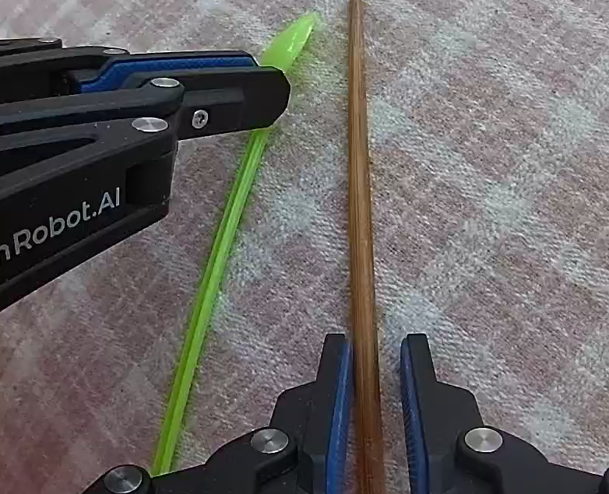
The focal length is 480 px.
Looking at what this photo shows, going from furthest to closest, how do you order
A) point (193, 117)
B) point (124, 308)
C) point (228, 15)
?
point (228, 15), point (124, 308), point (193, 117)

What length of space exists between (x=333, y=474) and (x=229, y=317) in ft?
0.250

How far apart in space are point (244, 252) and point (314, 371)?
4.2 cm

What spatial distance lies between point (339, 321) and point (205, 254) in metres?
0.049

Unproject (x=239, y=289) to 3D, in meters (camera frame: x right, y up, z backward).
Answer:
(-0.020, -0.013, -0.146)

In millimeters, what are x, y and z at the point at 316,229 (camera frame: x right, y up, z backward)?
(4, 5, -143)

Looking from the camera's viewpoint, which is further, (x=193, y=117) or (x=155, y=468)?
(x=155, y=468)

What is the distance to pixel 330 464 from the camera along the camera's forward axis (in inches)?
3.03

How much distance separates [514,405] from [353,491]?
50mm

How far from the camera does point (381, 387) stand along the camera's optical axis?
0.415 feet

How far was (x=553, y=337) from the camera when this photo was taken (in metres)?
0.115

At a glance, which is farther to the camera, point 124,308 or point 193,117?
point 124,308

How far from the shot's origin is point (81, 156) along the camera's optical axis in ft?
0.235

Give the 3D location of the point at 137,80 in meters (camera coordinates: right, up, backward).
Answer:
(-0.042, 0.040, -0.108)

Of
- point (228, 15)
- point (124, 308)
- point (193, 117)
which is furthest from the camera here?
point (228, 15)

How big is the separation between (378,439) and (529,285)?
0.194ft

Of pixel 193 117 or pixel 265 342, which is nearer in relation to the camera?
pixel 193 117

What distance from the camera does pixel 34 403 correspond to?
6.36 inches

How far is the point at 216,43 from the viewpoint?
175 mm

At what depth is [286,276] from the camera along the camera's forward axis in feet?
0.467

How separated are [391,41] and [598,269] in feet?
0.332

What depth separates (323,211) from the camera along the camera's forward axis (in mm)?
144

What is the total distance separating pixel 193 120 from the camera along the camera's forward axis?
0.376 ft
